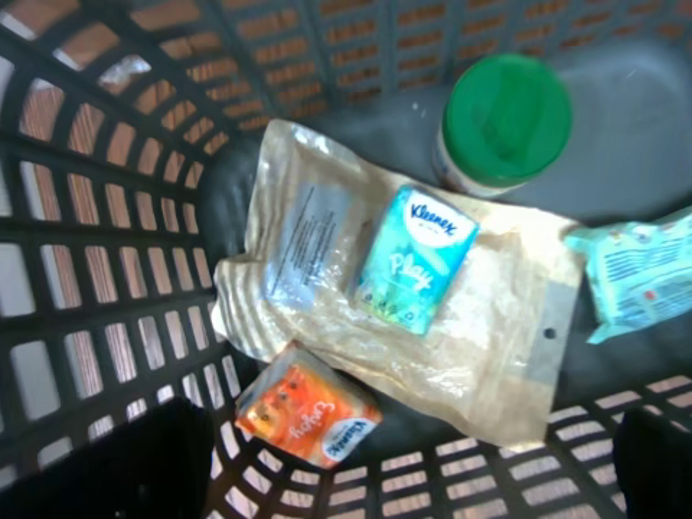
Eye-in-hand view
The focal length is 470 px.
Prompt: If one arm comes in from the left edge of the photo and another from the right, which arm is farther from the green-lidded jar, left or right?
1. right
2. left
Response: 2

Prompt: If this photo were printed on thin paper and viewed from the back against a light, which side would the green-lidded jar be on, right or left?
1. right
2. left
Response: 2

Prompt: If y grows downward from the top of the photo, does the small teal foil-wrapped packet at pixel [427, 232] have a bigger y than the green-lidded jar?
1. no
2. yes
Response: 2

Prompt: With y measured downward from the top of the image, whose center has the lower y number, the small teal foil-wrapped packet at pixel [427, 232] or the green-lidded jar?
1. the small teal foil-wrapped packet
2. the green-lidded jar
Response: 2

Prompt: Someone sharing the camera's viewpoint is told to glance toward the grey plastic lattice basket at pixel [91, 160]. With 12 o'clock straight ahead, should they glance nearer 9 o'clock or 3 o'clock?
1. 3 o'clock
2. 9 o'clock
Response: 2

